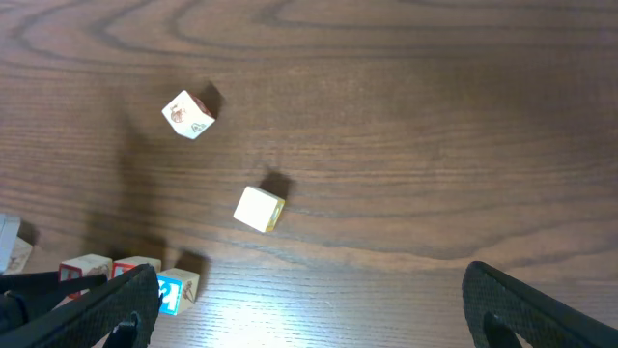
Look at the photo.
1. Should someone push the blue-lettered block near (179, 280) leftward, as the camera sees it, to bring it within the gripper's reach?
A. no
B. yes
A
2. Which half of the photo could you skip when looking for the white block near (187, 115), left or right?
A. left
B. right
B
